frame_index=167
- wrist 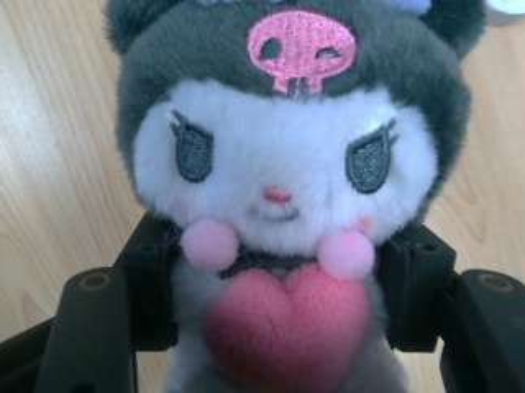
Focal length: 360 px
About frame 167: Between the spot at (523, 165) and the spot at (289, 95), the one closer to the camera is the spot at (289, 95).
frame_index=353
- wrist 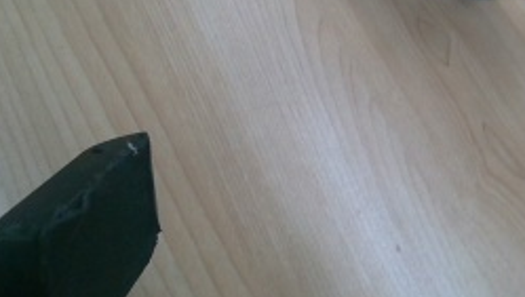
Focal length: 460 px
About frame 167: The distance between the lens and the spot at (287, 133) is 6.6 cm.
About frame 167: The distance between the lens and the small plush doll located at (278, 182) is 6.8 cm.
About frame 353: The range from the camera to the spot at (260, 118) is 23.7 cm.
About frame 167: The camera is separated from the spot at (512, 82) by 23.0 cm.
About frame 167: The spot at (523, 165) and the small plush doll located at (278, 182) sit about 23.3 cm from each other.
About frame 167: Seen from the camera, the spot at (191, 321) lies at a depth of 7.6 cm.
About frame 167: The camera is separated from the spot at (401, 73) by 6.7 cm.
